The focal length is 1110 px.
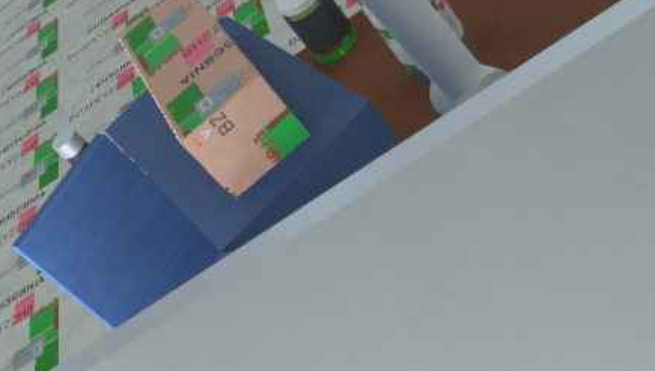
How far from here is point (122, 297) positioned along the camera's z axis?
107.3 cm

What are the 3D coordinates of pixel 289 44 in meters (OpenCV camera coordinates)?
(-0.100, -0.374, 2.952)

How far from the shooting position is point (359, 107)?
839 mm

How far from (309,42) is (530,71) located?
94.0 cm

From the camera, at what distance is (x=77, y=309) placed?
2715 mm

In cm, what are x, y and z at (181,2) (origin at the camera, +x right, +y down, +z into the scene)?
(-12.6, -15.8, 96.0)

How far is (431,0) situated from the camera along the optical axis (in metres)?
1.308

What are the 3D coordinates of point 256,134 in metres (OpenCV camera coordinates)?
(-0.053, -0.038, 0.833)

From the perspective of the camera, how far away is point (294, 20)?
1502mm

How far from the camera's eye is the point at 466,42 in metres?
1.361

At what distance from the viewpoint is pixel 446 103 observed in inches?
44.66

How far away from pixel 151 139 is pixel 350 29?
2.007ft

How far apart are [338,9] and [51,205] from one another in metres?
0.632

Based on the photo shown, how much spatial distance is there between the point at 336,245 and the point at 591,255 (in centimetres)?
16.5

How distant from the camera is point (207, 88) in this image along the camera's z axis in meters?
0.841

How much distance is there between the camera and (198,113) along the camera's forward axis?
32.44 inches
